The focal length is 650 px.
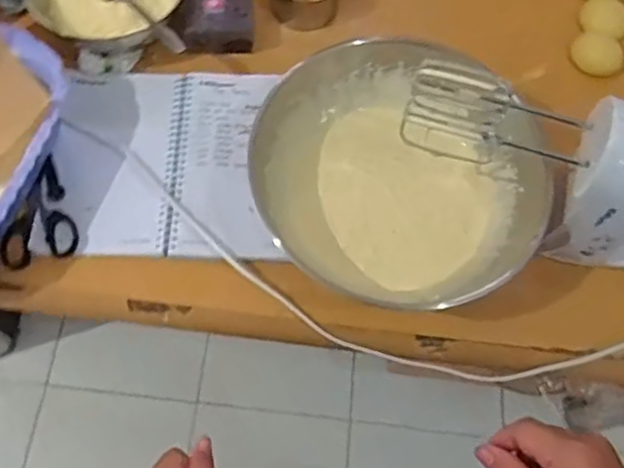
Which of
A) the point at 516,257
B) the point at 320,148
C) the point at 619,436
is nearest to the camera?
the point at 516,257

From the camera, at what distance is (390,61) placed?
2.121ft

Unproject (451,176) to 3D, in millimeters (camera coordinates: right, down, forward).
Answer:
(139, -57, 650)

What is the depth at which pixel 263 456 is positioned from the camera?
4.277 feet

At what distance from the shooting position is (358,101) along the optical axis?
654mm

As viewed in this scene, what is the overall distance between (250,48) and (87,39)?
17.7cm

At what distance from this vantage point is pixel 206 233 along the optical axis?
0.628 metres

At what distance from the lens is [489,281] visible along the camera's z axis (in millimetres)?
589

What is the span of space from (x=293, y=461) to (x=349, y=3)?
2.983 feet

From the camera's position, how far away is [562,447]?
0.407 metres

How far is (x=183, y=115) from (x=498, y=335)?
15.20 inches

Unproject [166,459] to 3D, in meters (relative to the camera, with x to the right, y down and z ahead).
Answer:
(-0.108, 0.166, 0.491)

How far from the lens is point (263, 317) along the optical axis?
0.622 meters

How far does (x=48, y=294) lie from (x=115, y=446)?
73.1 cm

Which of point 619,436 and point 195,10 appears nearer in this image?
point 195,10

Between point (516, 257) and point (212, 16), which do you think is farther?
point (212, 16)

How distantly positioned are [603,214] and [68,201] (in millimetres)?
491

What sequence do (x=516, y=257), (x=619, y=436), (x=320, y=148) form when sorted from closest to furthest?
(x=516, y=257) → (x=320, y=148) → (x=619, y=436)

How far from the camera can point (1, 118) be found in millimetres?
611

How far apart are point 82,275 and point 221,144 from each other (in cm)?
19.0

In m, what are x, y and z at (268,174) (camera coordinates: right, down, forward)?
(-0.041, -0.057, 0.606)

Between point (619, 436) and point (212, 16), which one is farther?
point (619, 436)

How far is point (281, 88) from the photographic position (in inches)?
24.14
